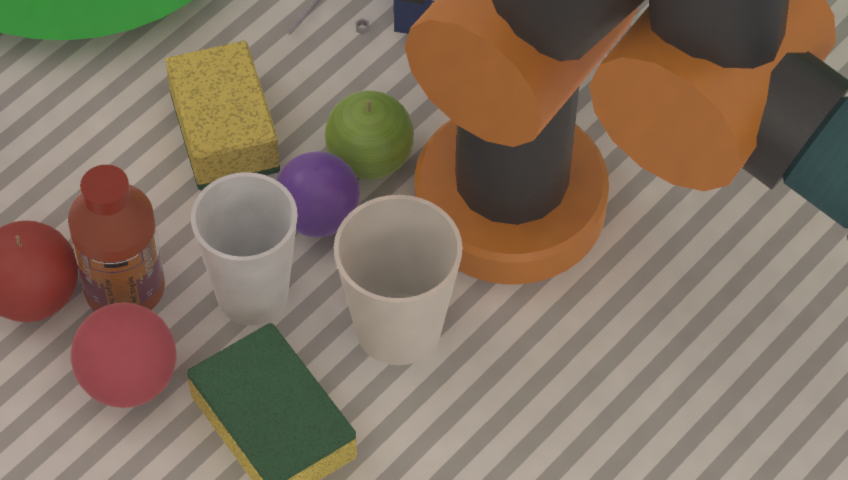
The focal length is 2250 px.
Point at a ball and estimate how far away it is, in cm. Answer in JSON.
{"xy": [320, 191], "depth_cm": 147.4}
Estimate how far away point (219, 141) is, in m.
1.512
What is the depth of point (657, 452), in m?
1.429
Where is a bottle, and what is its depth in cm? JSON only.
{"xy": [115, 241], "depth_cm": 141.0}
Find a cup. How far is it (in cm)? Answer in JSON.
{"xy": [398, 266], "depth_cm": 146.9}
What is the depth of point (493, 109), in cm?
135.2
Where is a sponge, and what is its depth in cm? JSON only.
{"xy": [222, 113], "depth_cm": 152.5}
